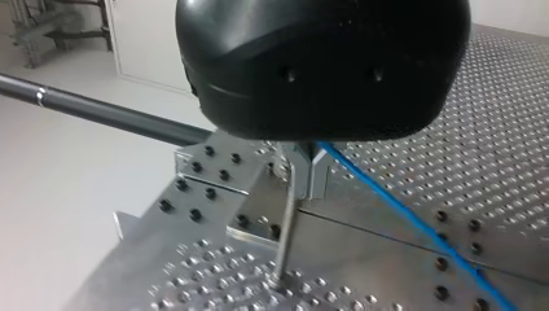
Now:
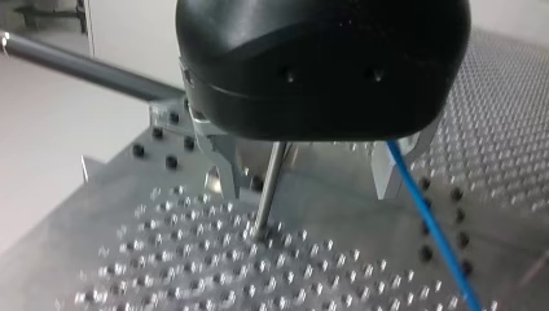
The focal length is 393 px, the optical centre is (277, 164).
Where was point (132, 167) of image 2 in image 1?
[161, 222]
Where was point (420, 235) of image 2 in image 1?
[434, 273]
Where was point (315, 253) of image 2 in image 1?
[332, 300]
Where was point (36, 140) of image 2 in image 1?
[74, 161]
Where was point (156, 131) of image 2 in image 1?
[180, 183]
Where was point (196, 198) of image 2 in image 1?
[218, 251]
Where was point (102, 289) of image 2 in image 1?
out of view
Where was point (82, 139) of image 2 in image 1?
[116, 157]
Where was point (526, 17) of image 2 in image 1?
out of view
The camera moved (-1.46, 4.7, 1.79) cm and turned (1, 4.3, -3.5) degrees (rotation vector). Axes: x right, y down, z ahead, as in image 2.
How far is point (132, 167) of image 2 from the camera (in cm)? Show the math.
In image 1: (161, 222)
Lens distortion: small
Without the rotation = (161, 222) rotated by (-1, -4.3, 3.5) degrees = (124, 222)
Parallax in y = 222 - 167 = 55 px
Pixels from centre = 222 - 164 = 58 px
Depth = (focal length * move down - pixels from centre * move ahead) / parallax = (393 * 4.7 - 58 * 1.79) / 55 = (1847.1 - 103.82) / 55 = 1743.28 / 55 = 31.7 cm
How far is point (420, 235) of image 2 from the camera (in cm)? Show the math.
In image 1: (434, 273)
Lens distortion: small
Without the rotation = (434, 273) rotated by (-1, -4.3, 3.5) degrees = (395, 286)
Parallax in y = 286 - 235 = 51 px
Pixels from centre = 286 - 164 = 122 px
Depth = (focal length * move down - pixels from centre * move ahead) / parallax = (393 * 4.7 - 122 * 1.79) / 51 = (1847.1 - 218.38) / 51 = 1628.72 / 51 = 31.9 cm
